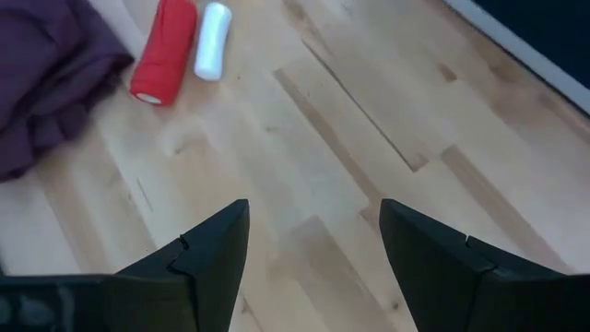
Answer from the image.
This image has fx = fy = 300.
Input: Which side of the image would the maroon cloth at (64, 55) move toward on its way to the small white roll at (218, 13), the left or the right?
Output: right
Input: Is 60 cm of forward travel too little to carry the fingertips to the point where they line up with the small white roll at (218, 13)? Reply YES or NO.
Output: NO
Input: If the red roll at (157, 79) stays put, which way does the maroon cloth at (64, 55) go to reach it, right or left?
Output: right
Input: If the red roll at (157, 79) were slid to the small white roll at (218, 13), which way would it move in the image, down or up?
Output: up
